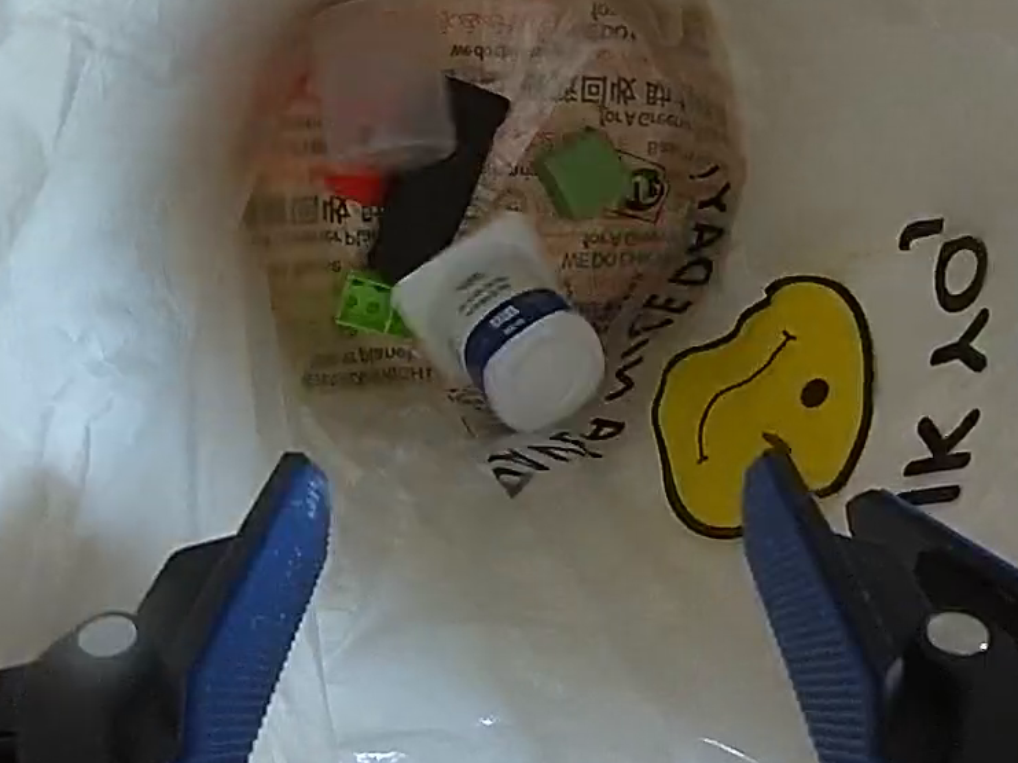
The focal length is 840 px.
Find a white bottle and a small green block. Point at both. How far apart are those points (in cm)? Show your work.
White bottle: pixel (482, 307), depth ~ 31.2 cm
Small green block: pixel (583, 176), depth ~ 36.3 cm
Difference across the image ~ 6.7 cm
Depth difference = 36.3 - 31.2 = 5.1 cm
Straight-line distance = sqrt(difference across the image**2 + depth difference**2) = sqrt(6.7**2 + 5.1**2) = 8.4 cm
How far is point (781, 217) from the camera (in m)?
0.300
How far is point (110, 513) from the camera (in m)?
0.139
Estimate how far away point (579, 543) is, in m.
0.249
